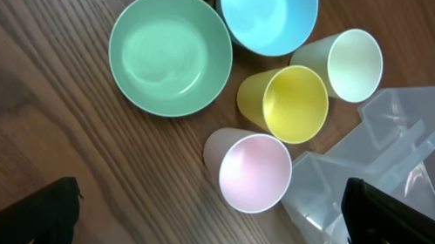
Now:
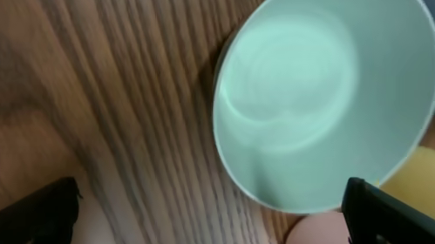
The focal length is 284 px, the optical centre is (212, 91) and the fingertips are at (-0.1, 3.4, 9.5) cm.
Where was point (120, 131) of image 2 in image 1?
[79, 107]
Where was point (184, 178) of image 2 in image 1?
[124, 127]
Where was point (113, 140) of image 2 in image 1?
[77, 113]
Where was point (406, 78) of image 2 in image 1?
[219, 38]
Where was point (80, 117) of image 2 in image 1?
[54, 102]
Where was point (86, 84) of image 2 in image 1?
[52, 82]
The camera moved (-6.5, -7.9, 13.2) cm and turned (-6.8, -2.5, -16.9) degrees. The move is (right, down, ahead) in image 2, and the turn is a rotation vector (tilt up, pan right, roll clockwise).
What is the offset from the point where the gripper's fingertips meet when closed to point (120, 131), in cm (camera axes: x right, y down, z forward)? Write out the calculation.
In image 1: (79, 107)
Lens distortion: small
With the camera's turn undone = (79, 107) rotated by (6.8, 2.5, 16.9) degrees = (99, 37)
Shift in y = 37 - 131 = -94 px
Pixels from centre = 37 - 91 = -54 px
Depth = (focal length × move down - pixels from centre × move ahead) / shift = (284 × (-7.9) - (-54) × 13.2) / (-94) = (-2243.6 - (-712.8)) / (-94) = -1530.8 / (-94) = 16.3 cm
Right of the camera = (x - centre x) × depth / focal length = (120 - 212) × 16.3 / 284 = -5.3 cm
Down from the camera = (y - centre y) × depth / focal length = (131 - 91) × 16.3 / 284 = 2.3 cm
Offset = (right, down, depth) - fingertips = (-5.3, 2.3, 16.3) - (-0.1, 3.4, 9.5) = (-5.2, -1.1, 6.8) cm
Between the fingers? no
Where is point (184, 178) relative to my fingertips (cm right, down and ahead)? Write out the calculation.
In image 1: (124, 127)
Lens distortion: small
With the camera's turn undone = (124, 127) rotated by (6.8, 2.5, 16.9) degrees = (136, 68)
Shift in y = 68 - 178 = -110 px
Pixels from centre = 68 - 91 = -23 px
Depth = (focal length × move down - pixels from centre × move ahead) / shift = (284 × (-7.9) - (-23) × 13.2) / (-110) = (-2243.6 - (-303.6)) / (-110) = -1940 / (-110) = 17.6 cm
Right of the camera = (x - centre x) × depth / focal length = (184 - 212) × 17.6 / 284 = -1.7 cm
Down from the camera = (y - centre y) × depth / focal length = (178 - 91) × 17.6 / 284 = 5.4 cm
Offset = (right, down, depth) - fingertips = (-1.7, 5.4, 17.6) - (-0.1, 3.4, 9.5) = (-1.6, 2.0, 8.1) cm
Between the fingers? no
